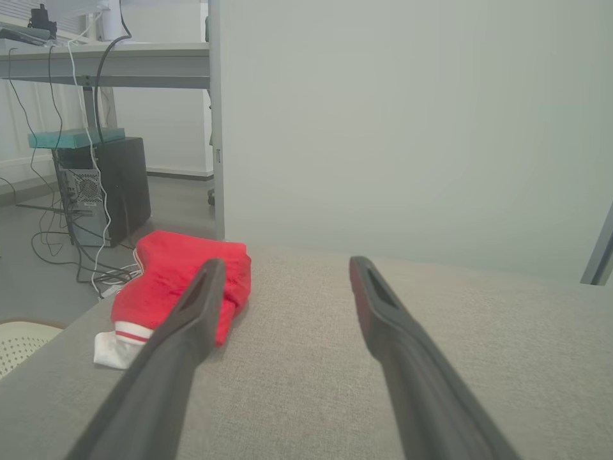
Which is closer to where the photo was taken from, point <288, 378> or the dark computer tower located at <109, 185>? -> point <288, 378>
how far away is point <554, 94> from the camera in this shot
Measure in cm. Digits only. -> 67.5
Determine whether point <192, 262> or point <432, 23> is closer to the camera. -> point <192, 262>
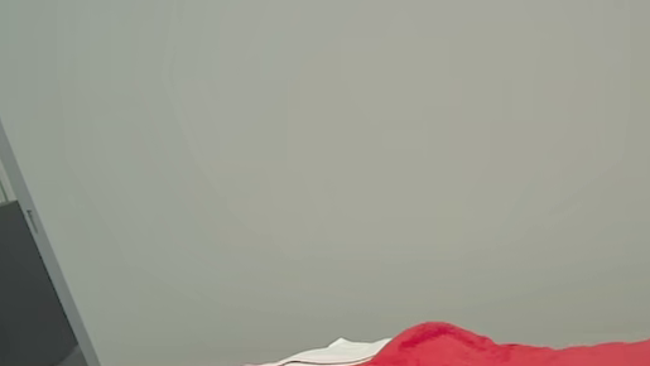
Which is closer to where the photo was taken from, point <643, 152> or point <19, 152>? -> point <643, 152>
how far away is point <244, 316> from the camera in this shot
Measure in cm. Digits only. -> 93.5
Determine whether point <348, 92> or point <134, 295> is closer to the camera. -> point <348, 92>
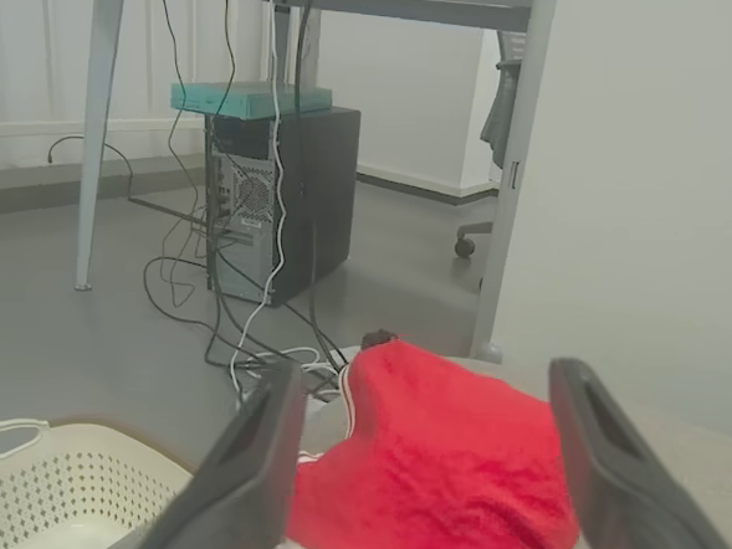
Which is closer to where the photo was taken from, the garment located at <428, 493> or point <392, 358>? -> garment located at <428, 493>
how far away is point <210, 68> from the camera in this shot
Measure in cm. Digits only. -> 281.8
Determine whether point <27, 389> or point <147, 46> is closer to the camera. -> point <27, 389>
